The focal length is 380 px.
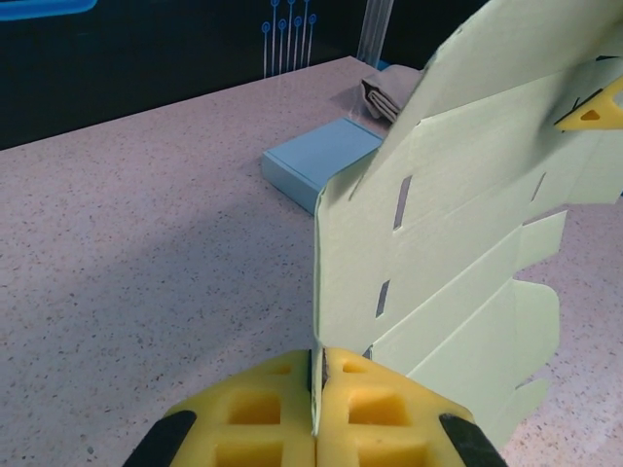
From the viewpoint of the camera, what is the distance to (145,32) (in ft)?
1.69

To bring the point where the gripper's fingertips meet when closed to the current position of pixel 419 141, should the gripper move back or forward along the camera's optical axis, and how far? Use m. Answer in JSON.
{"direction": "forward", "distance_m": 0.019}

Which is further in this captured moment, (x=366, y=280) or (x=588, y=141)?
(x=588, y=141)

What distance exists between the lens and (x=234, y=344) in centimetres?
33.2

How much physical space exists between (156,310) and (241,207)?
6.27 inches

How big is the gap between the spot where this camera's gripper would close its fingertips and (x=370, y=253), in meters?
0.04

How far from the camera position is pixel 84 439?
268 millimetres

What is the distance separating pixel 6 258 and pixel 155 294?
153 mm

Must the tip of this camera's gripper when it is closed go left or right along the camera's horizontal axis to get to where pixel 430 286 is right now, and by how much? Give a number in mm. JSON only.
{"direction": "right", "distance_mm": 53}

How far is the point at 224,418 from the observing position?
0.06m

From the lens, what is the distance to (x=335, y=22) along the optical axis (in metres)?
0.75

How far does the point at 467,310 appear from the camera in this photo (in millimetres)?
218

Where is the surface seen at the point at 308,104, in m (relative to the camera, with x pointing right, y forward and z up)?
(-0.006, 0.649, 0.220)

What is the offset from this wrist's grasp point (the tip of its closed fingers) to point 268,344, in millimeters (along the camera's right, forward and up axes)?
(-40, 242, -65)

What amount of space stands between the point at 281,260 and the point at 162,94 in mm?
363

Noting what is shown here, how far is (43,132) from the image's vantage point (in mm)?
497

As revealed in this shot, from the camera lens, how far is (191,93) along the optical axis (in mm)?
618

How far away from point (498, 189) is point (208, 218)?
32.9cm

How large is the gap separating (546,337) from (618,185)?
0.12m

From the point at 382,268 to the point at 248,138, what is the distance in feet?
1.53

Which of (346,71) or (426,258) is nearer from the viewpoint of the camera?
(426,258)

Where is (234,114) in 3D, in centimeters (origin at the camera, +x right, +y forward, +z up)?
(-12.2, 59.8, 18.8)

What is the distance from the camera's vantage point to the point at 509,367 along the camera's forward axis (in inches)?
11.07

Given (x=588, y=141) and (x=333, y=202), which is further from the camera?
(x=588, y=141)

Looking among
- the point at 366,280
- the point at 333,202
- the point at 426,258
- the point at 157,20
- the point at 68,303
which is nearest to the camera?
the point at 333,202

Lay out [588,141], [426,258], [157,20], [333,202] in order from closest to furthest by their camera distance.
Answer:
[333,202], [426,258], [588,141], [157,20]

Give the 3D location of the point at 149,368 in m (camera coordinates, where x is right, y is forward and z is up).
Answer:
(-0.133, 0.308, -0.111)
